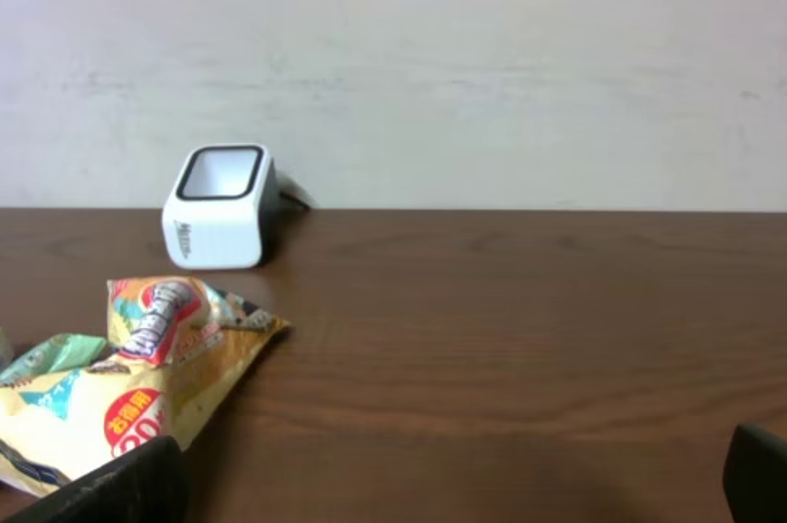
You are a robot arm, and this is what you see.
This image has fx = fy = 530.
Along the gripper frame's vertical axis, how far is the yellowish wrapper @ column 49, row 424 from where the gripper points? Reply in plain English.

It's 7.6 centimetres down in the gripper's frame.

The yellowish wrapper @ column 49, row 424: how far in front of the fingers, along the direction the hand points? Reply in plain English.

About 10.9 centimetres.

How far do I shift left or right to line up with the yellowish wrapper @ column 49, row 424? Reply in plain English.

It comes to 17.3 centimetres to the left.

